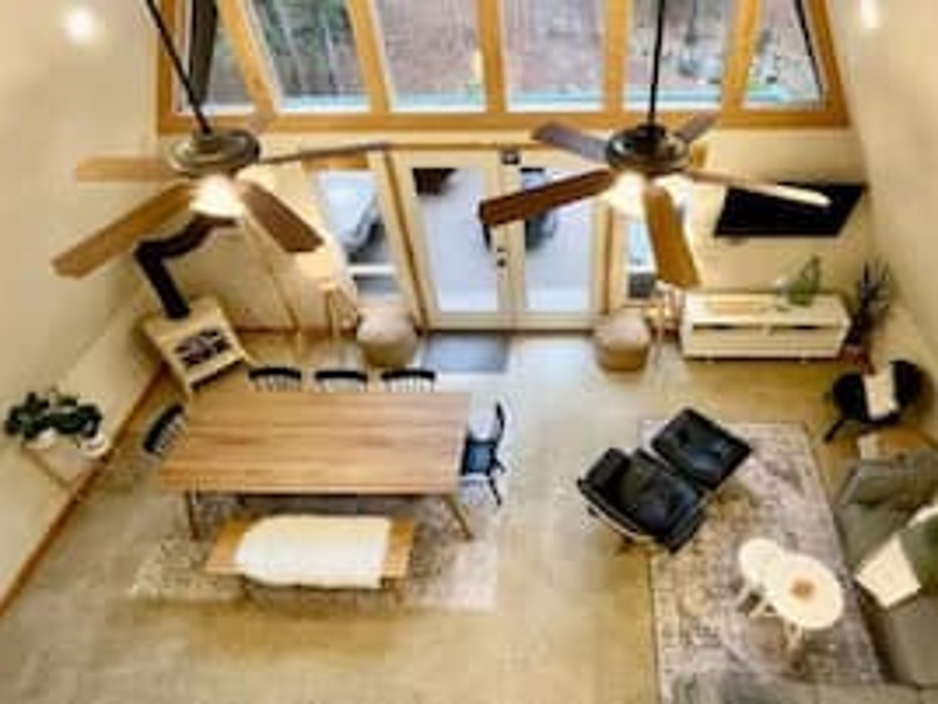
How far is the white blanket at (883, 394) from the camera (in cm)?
678.1
